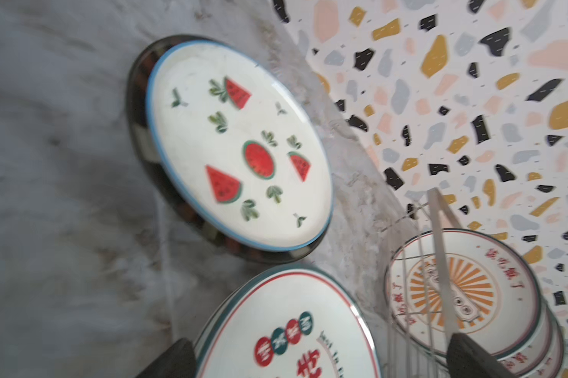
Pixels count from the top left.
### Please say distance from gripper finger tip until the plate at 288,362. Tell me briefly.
About 5.1 in from the plate at 288,362.

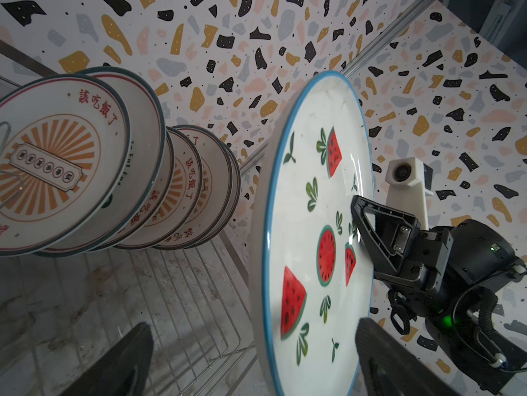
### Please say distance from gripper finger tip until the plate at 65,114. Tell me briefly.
About 11.3 in from the plate at 65,114.

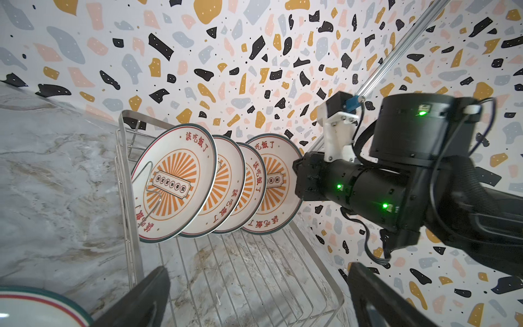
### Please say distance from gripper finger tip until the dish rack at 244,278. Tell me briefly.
About 12.0 in from the dish rack.

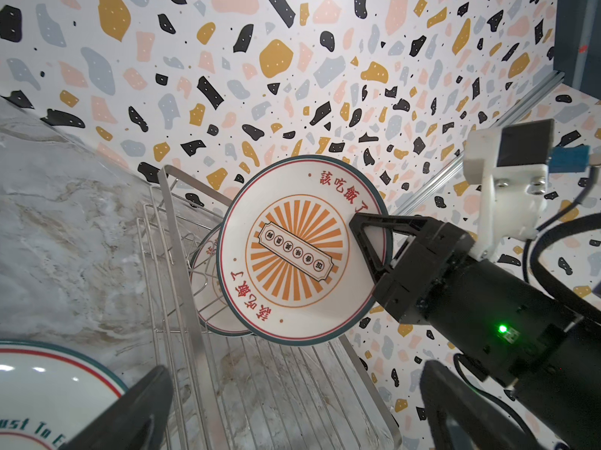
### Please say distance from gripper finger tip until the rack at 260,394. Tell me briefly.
About 12.8 in from the rack.

